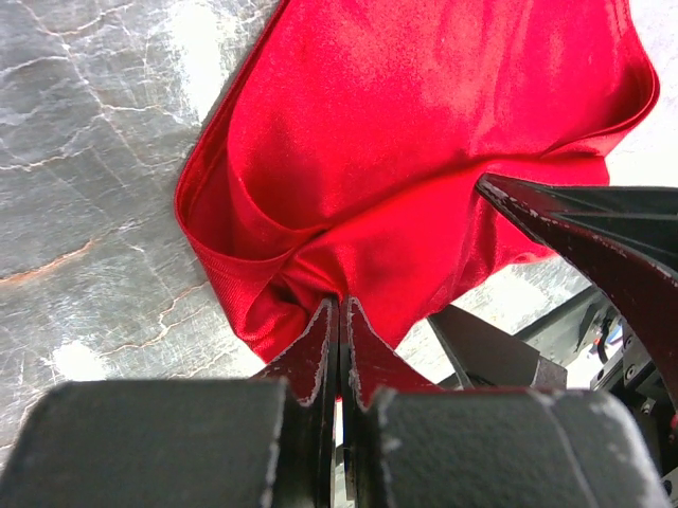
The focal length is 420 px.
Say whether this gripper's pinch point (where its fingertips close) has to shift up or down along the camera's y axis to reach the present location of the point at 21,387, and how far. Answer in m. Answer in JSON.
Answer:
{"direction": "down", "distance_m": 0.021}

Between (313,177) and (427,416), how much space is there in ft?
0.382

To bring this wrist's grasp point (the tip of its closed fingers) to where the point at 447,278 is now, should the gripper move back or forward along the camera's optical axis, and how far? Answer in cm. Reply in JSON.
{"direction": "forward", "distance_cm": 4.0}

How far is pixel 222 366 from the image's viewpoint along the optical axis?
0.547ft

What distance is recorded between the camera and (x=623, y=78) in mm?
209

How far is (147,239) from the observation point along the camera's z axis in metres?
0.122

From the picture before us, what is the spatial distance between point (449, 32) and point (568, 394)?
144 mm

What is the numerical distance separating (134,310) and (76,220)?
3.5 cm

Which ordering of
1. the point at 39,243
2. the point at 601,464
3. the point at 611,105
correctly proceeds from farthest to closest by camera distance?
the point at 611,105 → the point at 39,243 → the point at 601,464

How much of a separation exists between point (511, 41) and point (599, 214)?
78 millimetres

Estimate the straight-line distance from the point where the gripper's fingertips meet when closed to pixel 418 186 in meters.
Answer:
0.058

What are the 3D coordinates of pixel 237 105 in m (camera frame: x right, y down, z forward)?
(-0.030, -0.042, 0.115)

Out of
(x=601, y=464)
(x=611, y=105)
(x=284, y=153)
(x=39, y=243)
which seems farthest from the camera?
(x=611, y=105)

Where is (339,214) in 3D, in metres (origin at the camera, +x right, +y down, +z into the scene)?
(-0.002, -0.015, 0.153)

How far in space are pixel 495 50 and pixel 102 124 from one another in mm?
141

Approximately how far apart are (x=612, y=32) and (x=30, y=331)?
0.856ft

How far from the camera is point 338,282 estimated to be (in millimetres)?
156

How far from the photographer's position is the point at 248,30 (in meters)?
0.109

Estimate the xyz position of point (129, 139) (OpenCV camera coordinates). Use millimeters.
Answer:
(-56, -30, 106)

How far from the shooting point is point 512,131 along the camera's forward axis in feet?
0.617

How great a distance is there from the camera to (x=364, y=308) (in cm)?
16.7

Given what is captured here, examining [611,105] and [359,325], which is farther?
[611,105]

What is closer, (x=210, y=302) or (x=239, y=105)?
(x=239, y=105)

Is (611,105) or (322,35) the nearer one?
(322,35)

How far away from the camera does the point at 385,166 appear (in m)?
0.156

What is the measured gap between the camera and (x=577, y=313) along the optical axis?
40.8 centimetres

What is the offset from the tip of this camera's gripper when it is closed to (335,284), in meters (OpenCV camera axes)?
(-0.002, -0.008, 0.006)
